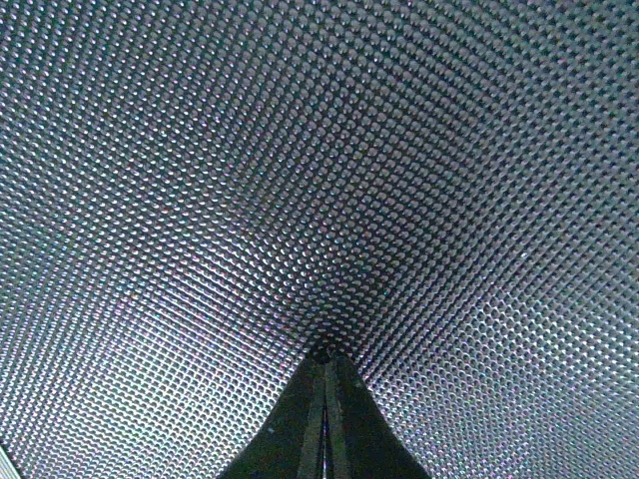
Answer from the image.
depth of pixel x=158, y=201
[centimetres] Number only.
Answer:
9.6
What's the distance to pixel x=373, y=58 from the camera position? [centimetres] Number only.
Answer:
8.3
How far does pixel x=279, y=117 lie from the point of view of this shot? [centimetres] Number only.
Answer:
8.8
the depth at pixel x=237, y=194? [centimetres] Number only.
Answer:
9.4
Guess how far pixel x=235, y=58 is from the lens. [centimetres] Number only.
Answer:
8.4
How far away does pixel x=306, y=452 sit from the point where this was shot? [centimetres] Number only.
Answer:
6.0
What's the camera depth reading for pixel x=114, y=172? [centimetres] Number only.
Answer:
9.4
